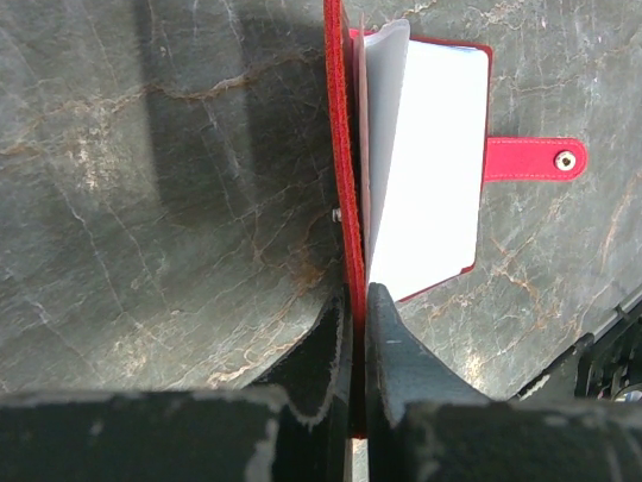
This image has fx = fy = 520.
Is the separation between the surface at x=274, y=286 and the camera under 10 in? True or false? true
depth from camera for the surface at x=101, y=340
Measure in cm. roughly 14.3 cm
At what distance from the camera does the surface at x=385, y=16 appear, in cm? roughly 18.1 cm
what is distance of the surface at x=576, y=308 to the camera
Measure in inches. roughly 14.3 in
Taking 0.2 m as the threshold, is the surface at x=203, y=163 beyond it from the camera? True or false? false
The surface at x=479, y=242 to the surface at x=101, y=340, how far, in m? roughly 0.180 m
